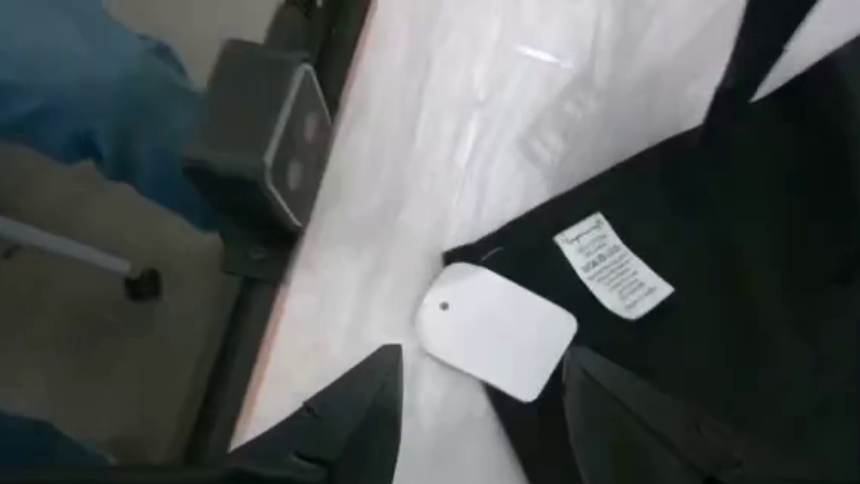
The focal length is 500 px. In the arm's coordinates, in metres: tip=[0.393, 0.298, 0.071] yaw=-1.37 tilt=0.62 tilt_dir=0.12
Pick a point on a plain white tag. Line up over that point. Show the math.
Plain white tag: pixel (493, 328)
Going straight down, the gripper lands at: (459, 380)
Offset right in the picture ≈ 0.013 m
Offset up in the picture ≈ 0.020 m
Picture right, in the arm's axes = (cos(yaw), sin(yaw)) = (cos(-1.37), sin(-1.37)) = (0.199, -0.980)
Picture up, in the arm's axes = (-sin(yaw), cos(yaw)) = (0.980, 0.199)
Move = offset right × picture right + offset up × picture up = 0.013 × (0.199, -0.980) + 0.020 × (0.980, 0.199) = (0.022, -0.009) m
New position = tip + move = (0.393, 0.298) + (0.022, -0.009) = (0.415, 0.289) m
Length of the move = √(0.022² + (-0.009)²) = 0.024 m
Lined up to begin with (within 0.02 m)? 0.024 ≥ 0.02, so no
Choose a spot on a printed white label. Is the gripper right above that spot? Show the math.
Printed white label: pixel (615, 265)
Going straight down, the gripper lands at: (459, 380)
Offset right in the picture ≈ 0.064 m
Offset up in the picture ≈ 0.046 m
Picture right, in the arm's axes = (cos(yaw), sin(yaw)) = (cos(-1.37), sin(-1.37)) = (0.199, -0.980)
Picture up, in the arm's axes = (-sin(yaw), cos(yaw)) = (0.980, 0.199)
Move = offset right × picture right + offset up × picture up = 0.064 × (0.199, -0.980) + 0.046 × (0.980, 0.199) = (0.058, -0.054) m
New position = tip + move = (0.393, 0.298) + (0.058, -0.054) = (0.451, 0.244) m
Length of the move = √(0.058² + (-0.054)²) = 0.079 m
Lined up (within 0.02 m)? 0.079 ≥ 0.02, so no
